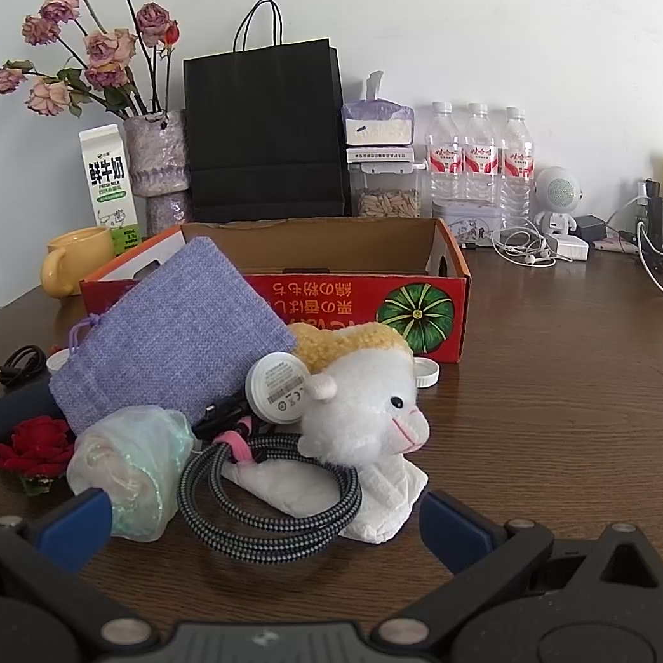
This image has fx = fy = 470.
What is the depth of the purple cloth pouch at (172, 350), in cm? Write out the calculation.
True size ≈ 13.9 cm
Endpoints: (73, 431), (251, 287)
Size in pixels = √((251 − 73)² + (431 − 287)²) = 229 px
Depth = focal length × true size / size in pixels = 470 × 13.9 / 229 = 28.5 cm
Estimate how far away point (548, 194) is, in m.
0.630
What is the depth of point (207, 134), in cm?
69.1
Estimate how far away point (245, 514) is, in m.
0.200
